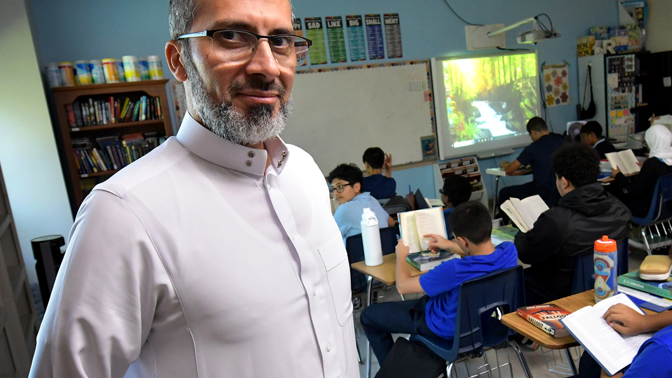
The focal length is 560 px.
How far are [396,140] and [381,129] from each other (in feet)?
0.72

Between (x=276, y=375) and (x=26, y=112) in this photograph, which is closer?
(x=276, y=375)

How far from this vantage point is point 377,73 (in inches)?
246

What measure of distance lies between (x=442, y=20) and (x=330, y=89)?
165 centimetres

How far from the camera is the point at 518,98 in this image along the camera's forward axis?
6959mm

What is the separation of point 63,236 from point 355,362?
158 inches

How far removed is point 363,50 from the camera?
622 cm

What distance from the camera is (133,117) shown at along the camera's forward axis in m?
4.97

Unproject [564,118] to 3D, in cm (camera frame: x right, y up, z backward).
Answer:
(304, 93, -724)

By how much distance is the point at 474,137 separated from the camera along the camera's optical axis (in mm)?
6757

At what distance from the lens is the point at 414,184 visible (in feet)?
21.6

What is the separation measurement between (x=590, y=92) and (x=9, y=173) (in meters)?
6.46

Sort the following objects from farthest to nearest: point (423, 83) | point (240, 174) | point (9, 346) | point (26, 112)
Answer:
point (423, 83) → point (26, 112) → point (9, 346) → point (240, 174)

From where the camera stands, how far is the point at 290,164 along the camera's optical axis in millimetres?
1087

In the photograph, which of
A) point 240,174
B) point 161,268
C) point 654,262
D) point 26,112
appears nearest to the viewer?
point 161,268

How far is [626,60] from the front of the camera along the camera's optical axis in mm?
6892

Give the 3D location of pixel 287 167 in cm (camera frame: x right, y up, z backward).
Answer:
(-9, 4, -107)

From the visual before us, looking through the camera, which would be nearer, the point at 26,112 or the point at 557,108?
the point at 26,112

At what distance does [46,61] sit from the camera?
16.9ft

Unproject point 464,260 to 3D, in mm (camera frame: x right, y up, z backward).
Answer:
(533, -297, -2264)

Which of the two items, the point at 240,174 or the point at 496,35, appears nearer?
the point at 240,174

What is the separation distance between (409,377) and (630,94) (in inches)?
242

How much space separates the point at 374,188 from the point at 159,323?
3694 millimetres
